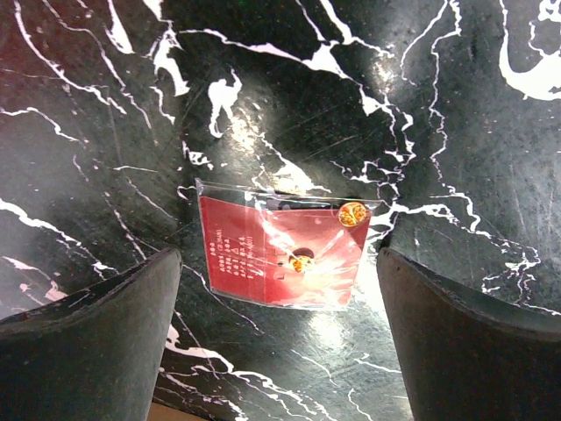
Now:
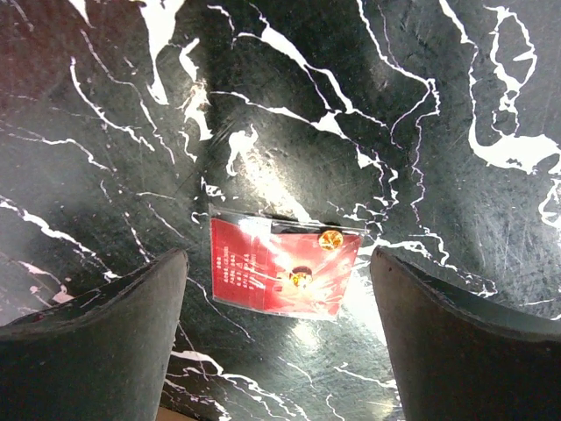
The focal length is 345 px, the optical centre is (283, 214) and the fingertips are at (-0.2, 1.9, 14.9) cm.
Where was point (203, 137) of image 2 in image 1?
[179, 91]
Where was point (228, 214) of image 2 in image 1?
[217, 190]
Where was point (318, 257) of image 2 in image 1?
[323, 236]
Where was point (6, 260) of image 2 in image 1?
out of view
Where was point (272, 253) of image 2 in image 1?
[269, 234]
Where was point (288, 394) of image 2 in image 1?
[306, 390]
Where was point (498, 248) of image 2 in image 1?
[540, 207]
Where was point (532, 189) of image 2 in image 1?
out of view
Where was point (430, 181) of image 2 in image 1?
[453, 125]
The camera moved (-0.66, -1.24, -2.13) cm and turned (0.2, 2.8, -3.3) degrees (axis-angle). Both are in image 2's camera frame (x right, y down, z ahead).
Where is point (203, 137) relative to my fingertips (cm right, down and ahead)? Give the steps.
Match in image 1: (179, 91)
Lens distortion: small
Corrected for the turn = (179, 91) rotated by (-0.2, -2.8, 3.3) degrees = (168, 84)
Shift in y = 84 - 137 = -53 px
Pixels from centre = 84 - 214 = -130 px
Depth = (focal length · move down - pixels from centre · move ahead) / shift = (345 · (-1.24) - (-130) · (-2.13)) / (-53) = (-427.8 - 276.9) / (-53) = -704.7 / (-53) = 13.3 cm
Right of the camera = (x - centre x) · depth / focal length = (203 - 283) · 13.3 / 345 = -3.1 cm
Down from the camera = (y - centre y) · depth / focal length = (137 - 214) · 13.3 / 345 = -3.0 cm
From the fingertips = (right, down, depth) - fingertips = (-3.1, -3.0, 13.3) - (-0.2, 1.9, 14.9) = (-2.9, -4.9, -1.6) cm
Between the fingers? no
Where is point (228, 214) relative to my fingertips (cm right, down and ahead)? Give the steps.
Match in image 1: (217, 190)
Lens distortion: small
Corrected for the turn = (217, 190) rotated by (-0.2, -2.8, 3.3) degrees = (201, 187)
Shift in x = 201 - 228 = -27 px
Pixels from centre = 201 - 283 = -82 px
Depth = (focal length · move right - pixels from centre · move ahead) / shift = (345 · (-0.66) - (-82) · (-2.13)) / (-27) = (-227.7 - 174.66) / (-27) = -402.36 / (-27) = 14.9 cm
Right of the camera = (x - centre x) · depth / focal length = (228 - 283) · 14.9 / 345 = -2.4 cm
Down from the camera = (y - centre y) · depth / focal length = (214 - 214) · 14.9 / 345 = 0.0 cm
From the fingertips = (right, down, depth) - fingertips = (-2.4, 0.0, 14.9) - (-0.2, 1.9, 14.9) = (-2.2, -1.9, 0.0) cm
Between the fingers? maybe
